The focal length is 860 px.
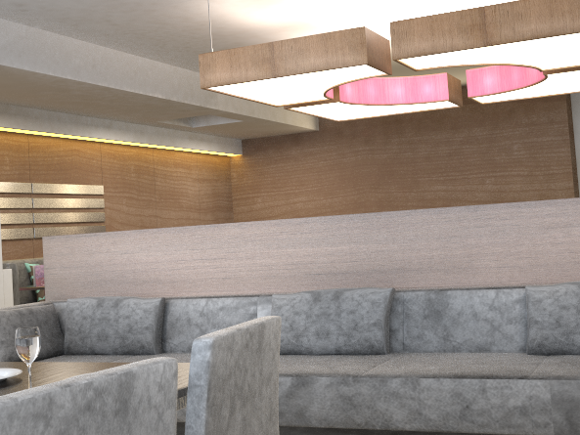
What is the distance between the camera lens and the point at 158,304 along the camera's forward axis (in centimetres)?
461

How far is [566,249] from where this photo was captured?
397cm

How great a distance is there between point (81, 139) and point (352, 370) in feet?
18.1

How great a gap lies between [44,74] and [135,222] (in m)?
3.31

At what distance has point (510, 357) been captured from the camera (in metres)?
3.71

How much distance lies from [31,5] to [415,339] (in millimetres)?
3287

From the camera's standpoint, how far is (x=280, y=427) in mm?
4224

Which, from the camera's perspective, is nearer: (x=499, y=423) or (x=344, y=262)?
(x=499, y=423)

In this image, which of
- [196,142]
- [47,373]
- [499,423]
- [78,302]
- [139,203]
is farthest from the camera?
[196,142]

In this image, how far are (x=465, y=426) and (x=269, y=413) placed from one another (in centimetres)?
171

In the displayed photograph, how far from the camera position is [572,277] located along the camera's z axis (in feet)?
13.0

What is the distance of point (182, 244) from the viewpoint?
482 centimetres

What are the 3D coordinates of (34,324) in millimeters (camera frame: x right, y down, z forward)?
(-1371, 571, 4660)

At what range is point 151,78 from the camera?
737 cm

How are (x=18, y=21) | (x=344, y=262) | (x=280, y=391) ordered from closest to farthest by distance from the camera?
(x=280, y=391) → (x=344, y=262) → (x=18, y=21)

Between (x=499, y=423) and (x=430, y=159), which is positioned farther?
(x=430, y=159)

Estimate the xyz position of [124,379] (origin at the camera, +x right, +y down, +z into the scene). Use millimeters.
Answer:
(-233, 228, 1226)

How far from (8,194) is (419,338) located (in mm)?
4701

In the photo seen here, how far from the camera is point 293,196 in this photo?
10958mm

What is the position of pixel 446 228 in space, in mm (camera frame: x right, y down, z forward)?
(757, 51, 4202)

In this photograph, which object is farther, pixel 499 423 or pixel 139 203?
pixel 139 203

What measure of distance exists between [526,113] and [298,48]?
17.1 ft

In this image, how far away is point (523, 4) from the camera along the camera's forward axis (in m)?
4.69
